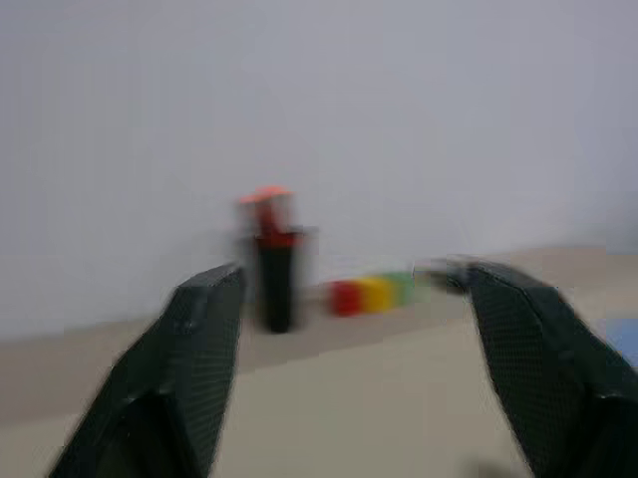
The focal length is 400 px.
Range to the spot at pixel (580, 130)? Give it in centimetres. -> approx. 84.1 cm
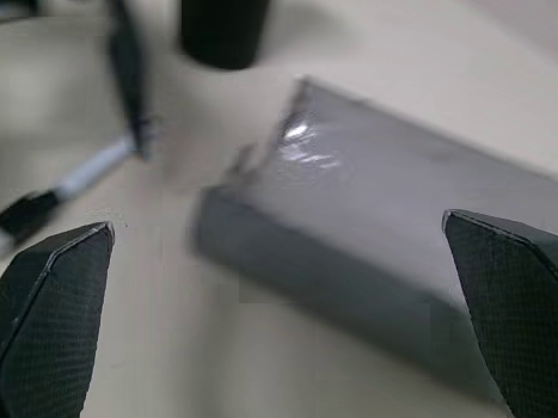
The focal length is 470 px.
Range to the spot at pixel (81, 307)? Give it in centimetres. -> approx. 7.9 cm
